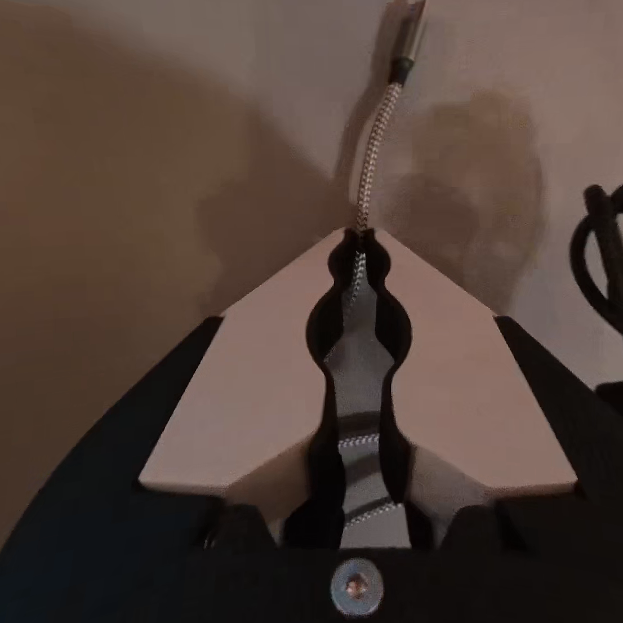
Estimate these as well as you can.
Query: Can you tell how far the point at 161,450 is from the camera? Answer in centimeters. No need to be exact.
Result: 7
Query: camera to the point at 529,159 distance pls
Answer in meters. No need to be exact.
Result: 0.15
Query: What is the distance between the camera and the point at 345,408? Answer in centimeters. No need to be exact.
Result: 16
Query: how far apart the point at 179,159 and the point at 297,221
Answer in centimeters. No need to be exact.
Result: 4
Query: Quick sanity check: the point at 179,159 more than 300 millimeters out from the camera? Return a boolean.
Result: false
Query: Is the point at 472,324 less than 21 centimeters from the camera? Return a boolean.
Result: true
